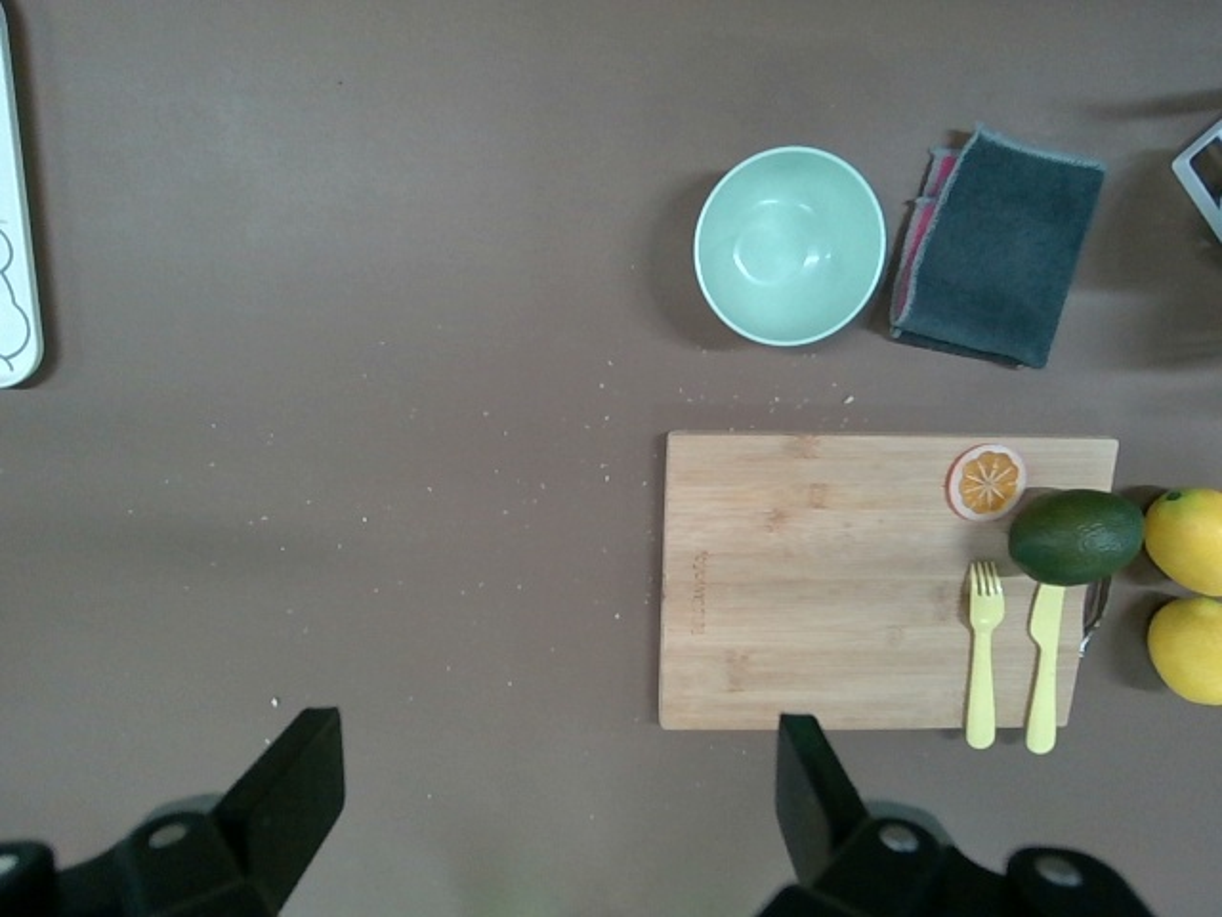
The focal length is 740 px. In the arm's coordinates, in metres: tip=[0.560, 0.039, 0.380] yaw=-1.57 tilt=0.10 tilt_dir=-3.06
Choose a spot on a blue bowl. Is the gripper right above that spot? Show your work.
Blue bowl: pixel (791, 230)
Going straight down, the gripper lands at: (590, 432)
Gap right in the image: about 0.135 m
Gap up in the image: about 0.139 m
Image right, in the arm's axes = (cos(yaw), sin(yaw)) = (cos(-1.57), sin(-1.57)) = (0.001, -1.000)
Image up, in the arm's axes = (-sin(yaw), cos(yaw)) = (1.000, 0.001)
Move = gap right * image right + gap up * image up = 0.135 * (0.001, -1.000) + 0.139 * (1.000, 0.001) = (0.139, -0.135) m
Target = tip + move = (0.560, 0.039) + (0.139, -0.135) = (0.699, -0.096) m
Length of the move = sqrt(0.139^2 + (-0.135)^2) = 0.194 m
Lined up (within 0.02 m)? 0.194 >= 0.02, so no
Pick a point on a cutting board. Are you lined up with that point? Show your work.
Cutting board: pixel (816, 553)
Going straight down, the gripper lands at: (590, 432)
Gap right in the image: about 0.165 m
Gap up in the image: about -0.090 m
Image right, in the arm's axes = (cos(yaw), sin(yaw)) = (cos(-1.57), sin(-1.57)) = (0.001, -1.000)
Image up, in the arm's axes = (-sin(yaw), cos(yaw)) = (1.000, 0.001)
Move = gap right * image right + gap up * image up = 0.165 * (0.001, -1.000) + (-0.090) * (1.000, 0.001) = (-0.090, -0.165) m
Target = tip + move = (0.560, 0.039) + (-0.090, -0.165) = (0.470, -0.126) m
Length of the move = sqrt((-0.090)^2 + (-0.165)^2) = 0.188 m
Lined up (within 0.02 m)? 0.188 >= 0.02, so no
